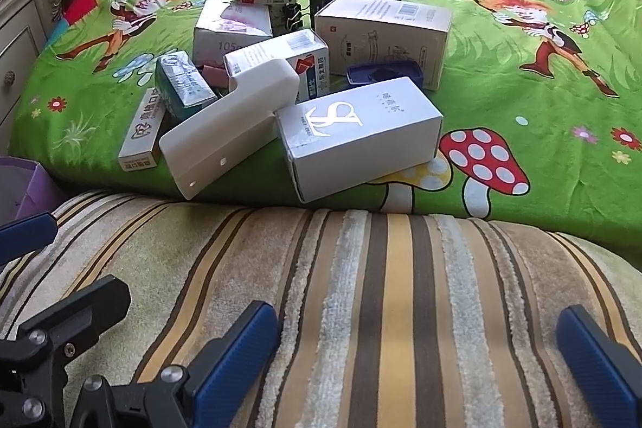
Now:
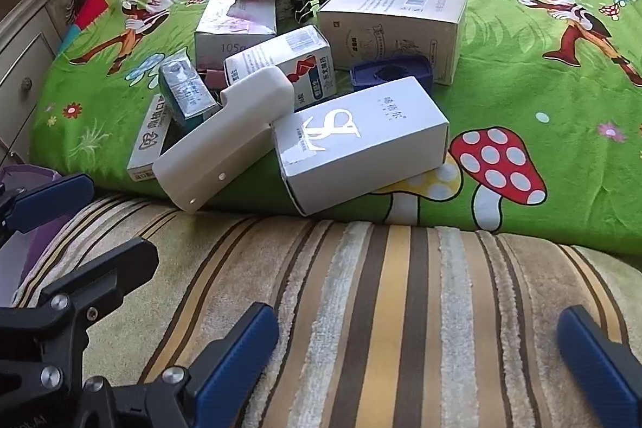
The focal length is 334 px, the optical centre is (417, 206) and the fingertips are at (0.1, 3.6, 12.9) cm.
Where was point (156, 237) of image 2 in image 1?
[150, 226]
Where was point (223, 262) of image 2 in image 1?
[225, 250]
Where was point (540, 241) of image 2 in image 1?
[531, 228]
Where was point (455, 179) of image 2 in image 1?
[445, 172]
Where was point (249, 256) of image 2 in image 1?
[253, 244]
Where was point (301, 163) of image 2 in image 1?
[307, 146]
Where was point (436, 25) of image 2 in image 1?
[428, 33]
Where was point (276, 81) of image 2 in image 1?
[284, 70]
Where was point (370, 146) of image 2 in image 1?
[373, 133]
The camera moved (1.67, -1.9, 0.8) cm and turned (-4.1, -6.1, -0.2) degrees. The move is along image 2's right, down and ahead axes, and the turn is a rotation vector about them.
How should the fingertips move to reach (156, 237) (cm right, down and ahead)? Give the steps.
Same point in image 1: (150, 226)
Lens distortion: significant, but it mostly cancels in the depth
With the camera's turn undone = (150, 226) rotated by (4.1, 6.1, 0.2) degrees = (204, 201)
Shift in x = 204 - 156 = 48 px
Pixels from centre = 204 - 417 = -213 px
Depth = (focal length * move right - pixels from centre * move ahead) / shift = (334 * 1.67 - (-213) * 0.8) / 48 = (557.78 - (-170.4)) / 48 = 728.18 / 48 = 15.2 cm
Right of the camera: about -15.4 cm
Down from the camera: about 1.8 cm
From the fingertips = (right, down, depth) - fingertips = (-15.4, 1.8, 15.2) - (0.1, 3.6, 12.9) = (-15.5, -1.8, 2.3) cm
Is that point where the fingertips would close? no
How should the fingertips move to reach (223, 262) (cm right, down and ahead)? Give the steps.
Same point in image 1: (225, 250)
Lens distortion: significant, but it mostly cancels in the depth
With the camera's turn undone = (225, 250) rotated by (4.1, 6.1, 0.2) degrees = (271, 224)
Shift in x = 271 - 223 = 48 px
Pixels from centre = 271 - 417 = -146 px
Depth = (focal length * move right - pixels from centre * move ahead) / shift = (334 * 1.67 - (-146) * 0.8) / 48 = (557.78 - (-116.8)) / 48 = 674.58 / 48 = 14.1 cm
Right of the camera: about -9.4 cm
Down from the camera: about 2.7 cm
From the fingertips = (right, down, depth) - fingertips = (-9.4, 2.7, 14.1) - (0.1, 3.6, 12.9) = (-9.5, -0.9, 1.2) cm
Is that point where the fingertips would close? no
